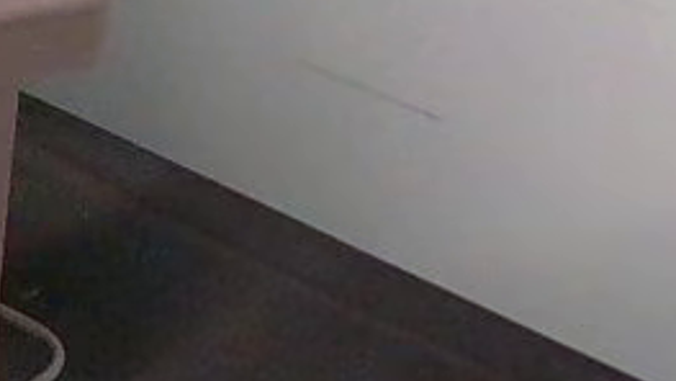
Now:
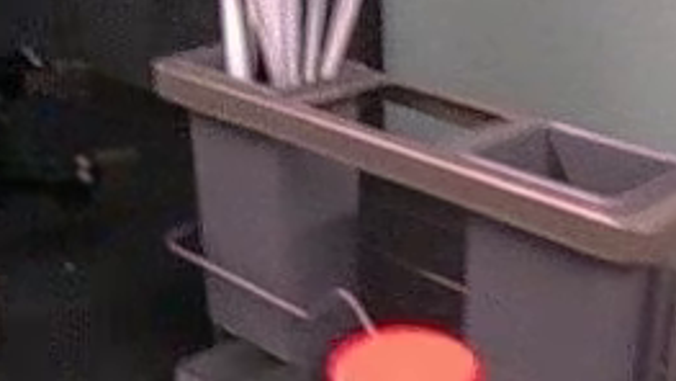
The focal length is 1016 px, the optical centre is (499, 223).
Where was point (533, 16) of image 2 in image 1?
out of view
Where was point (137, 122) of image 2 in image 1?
out of view
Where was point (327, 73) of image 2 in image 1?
out of view
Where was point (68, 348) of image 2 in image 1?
out of view
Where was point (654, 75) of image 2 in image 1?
out of view
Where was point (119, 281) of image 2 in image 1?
out of view
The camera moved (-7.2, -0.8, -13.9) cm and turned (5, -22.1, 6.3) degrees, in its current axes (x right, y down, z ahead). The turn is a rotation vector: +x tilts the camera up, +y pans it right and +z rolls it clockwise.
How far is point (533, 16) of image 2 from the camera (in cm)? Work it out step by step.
In image 1: out of view, so can't triangulate
Depth by eye ≈ 98.2 cm
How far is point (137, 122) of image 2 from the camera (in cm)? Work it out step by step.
In image 1: out of view, so can't triangulate
Depth by eye ≈ 81.0 cm
